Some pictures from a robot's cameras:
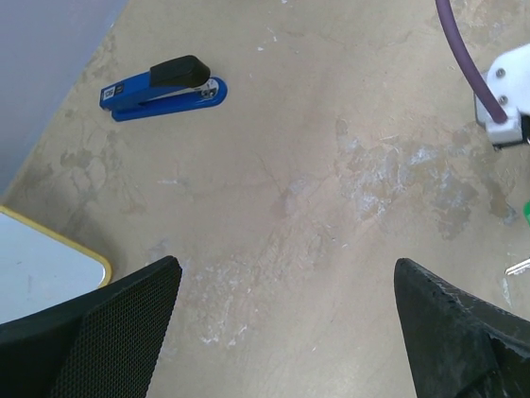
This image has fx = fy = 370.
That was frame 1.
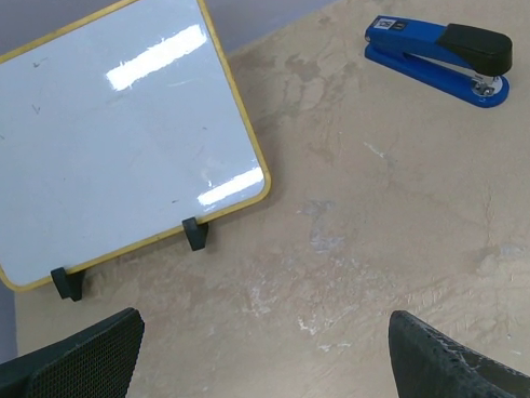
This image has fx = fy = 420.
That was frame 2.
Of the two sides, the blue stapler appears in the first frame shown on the left.
